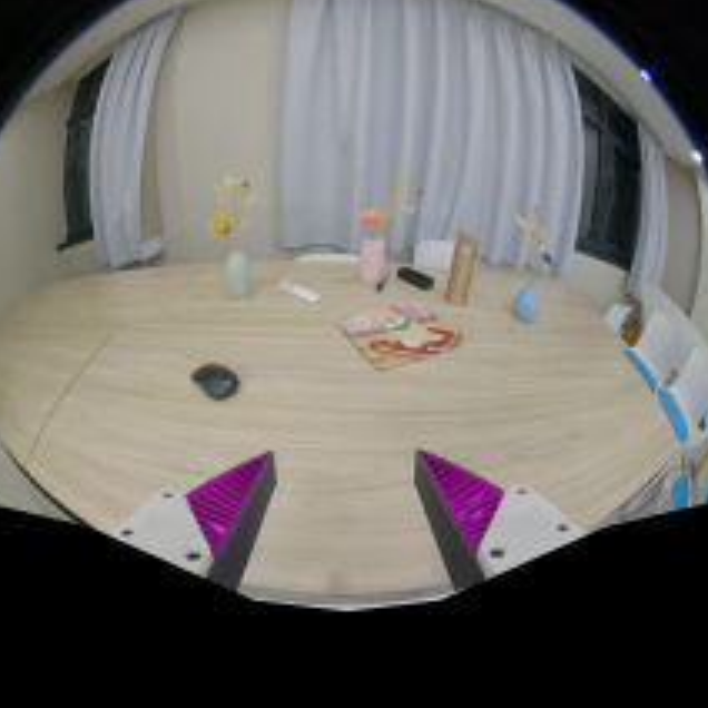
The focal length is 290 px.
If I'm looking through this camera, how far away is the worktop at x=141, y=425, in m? ~0.384 m
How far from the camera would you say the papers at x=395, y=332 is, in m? ~0.659 m
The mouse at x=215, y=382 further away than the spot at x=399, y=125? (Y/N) N
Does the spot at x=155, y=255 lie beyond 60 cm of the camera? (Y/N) Y
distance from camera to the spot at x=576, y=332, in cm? ~75.8 cm
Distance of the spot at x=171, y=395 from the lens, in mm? ~450 mm
